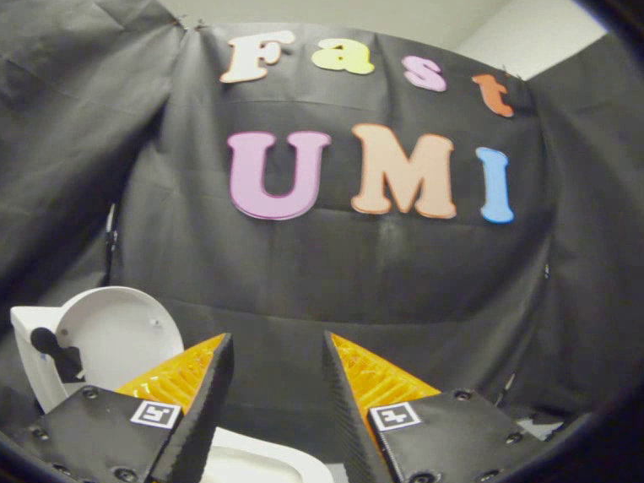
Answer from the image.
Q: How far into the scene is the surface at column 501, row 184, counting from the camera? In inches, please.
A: 31.0in
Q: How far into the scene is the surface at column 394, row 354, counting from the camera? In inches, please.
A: 28.1in
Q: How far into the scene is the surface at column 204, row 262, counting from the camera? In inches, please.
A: 27.5in
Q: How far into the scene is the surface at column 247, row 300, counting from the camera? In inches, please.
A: 27.5in
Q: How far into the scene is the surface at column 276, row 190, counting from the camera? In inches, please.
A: 29.1in
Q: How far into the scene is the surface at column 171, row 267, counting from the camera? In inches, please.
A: 26.8in
